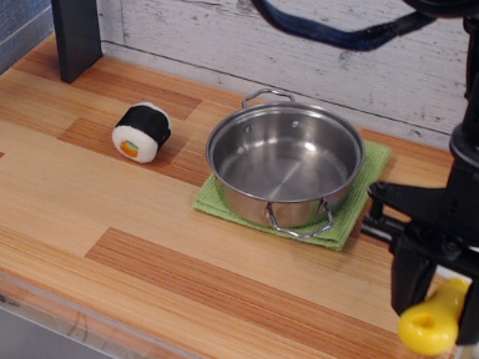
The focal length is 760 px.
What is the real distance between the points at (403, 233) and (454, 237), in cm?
2.8
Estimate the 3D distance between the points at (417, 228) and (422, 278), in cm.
3.1
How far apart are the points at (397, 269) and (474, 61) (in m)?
0.111
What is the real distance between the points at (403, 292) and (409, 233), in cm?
3.3
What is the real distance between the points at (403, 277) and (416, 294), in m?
0.017
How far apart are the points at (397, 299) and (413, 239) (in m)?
0.039
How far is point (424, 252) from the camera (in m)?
0.364
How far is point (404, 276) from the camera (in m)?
0.376
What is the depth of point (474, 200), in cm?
33.2
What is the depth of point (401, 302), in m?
0.389
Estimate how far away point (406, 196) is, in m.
0.367
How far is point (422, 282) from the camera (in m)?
0.388
